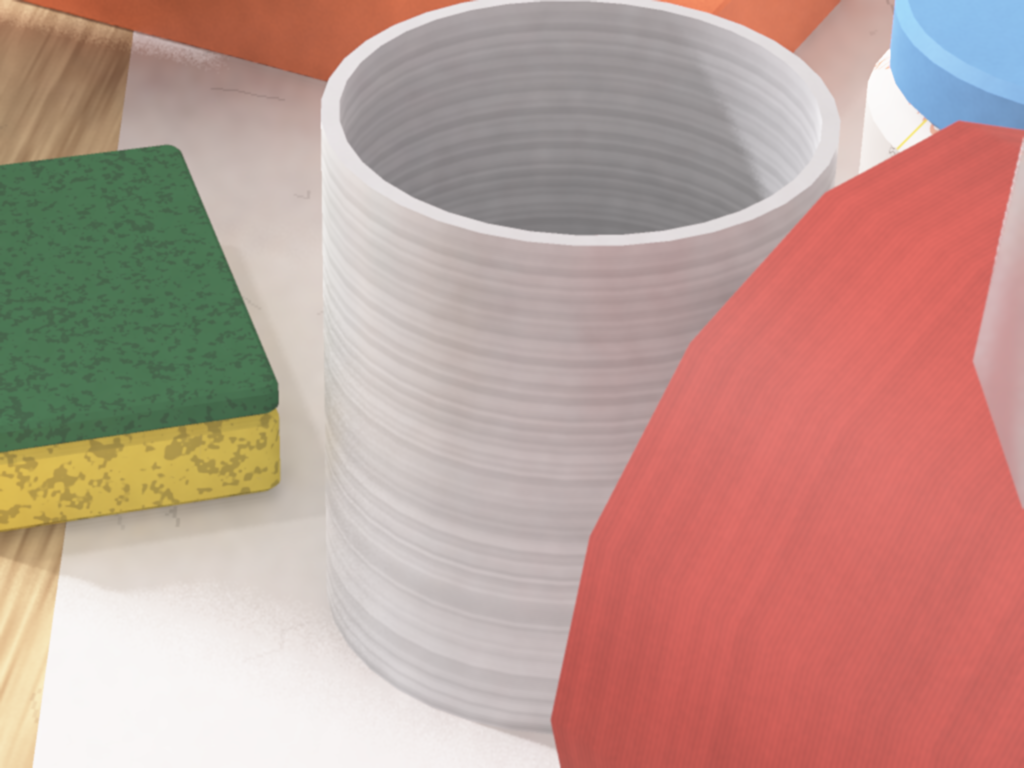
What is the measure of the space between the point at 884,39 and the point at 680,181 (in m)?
0.203

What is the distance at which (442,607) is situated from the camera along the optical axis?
509 millimetres

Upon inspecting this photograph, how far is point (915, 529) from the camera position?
12.19 inches

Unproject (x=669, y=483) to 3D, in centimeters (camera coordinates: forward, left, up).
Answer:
(32.7, -1.7, -1.1)

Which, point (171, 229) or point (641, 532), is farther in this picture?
point (171, 229)

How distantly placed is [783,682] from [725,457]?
0.025 m

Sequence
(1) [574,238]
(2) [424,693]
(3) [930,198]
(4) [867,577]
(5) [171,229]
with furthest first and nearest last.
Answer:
(5) [171,229]
(2) [424,693]
(1) [574,238]
(3) [930,198]
(4) [867,577]

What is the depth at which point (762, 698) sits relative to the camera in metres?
0.318

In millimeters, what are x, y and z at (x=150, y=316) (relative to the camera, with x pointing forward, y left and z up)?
(577, 69, 13)

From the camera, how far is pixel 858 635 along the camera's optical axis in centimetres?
31.1

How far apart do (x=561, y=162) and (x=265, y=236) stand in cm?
11.9

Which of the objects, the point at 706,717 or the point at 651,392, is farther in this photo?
the point at 651,392

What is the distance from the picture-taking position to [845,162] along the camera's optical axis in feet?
2.239

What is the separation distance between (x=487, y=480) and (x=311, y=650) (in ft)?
0.205

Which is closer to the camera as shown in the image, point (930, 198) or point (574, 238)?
point (930, 198)

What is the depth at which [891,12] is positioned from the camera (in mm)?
744

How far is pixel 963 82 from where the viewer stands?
510 millimetres

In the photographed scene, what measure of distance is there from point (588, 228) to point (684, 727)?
23.9cm

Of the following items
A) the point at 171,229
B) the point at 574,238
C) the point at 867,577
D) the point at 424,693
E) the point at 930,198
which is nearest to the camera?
the point at 867,577

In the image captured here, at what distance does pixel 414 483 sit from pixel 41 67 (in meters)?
0.249

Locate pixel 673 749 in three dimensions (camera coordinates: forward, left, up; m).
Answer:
(0.329, -0.018, -0.040)

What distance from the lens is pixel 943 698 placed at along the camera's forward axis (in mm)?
304

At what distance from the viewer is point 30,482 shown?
55.4 centimetres
